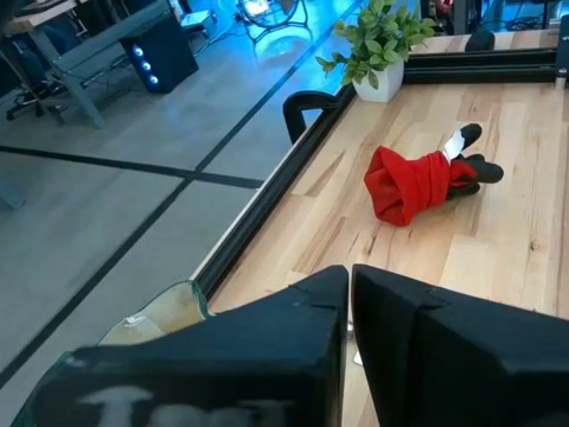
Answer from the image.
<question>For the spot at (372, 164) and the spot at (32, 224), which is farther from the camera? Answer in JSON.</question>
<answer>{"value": "spot at (32, 224)"}</answer>
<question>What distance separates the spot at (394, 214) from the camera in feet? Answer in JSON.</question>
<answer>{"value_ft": 1.4}</answer>
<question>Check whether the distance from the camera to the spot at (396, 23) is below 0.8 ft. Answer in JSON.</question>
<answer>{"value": false}</answer>
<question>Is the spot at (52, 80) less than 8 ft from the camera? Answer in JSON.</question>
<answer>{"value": false}</answer>
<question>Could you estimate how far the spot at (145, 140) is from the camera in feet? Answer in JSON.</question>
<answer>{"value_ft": 9.7}</answer>
